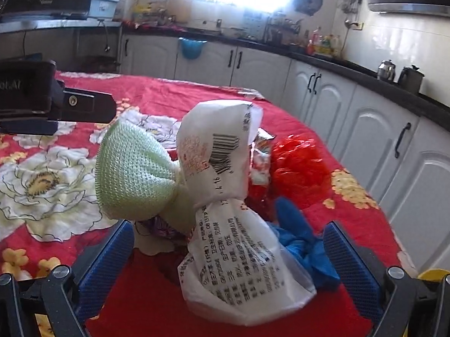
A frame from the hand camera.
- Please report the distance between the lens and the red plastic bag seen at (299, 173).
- Maybe 7.5 in.
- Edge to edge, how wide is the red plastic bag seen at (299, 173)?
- The red plastic bag seen at (299, 173): about 1.9 in.
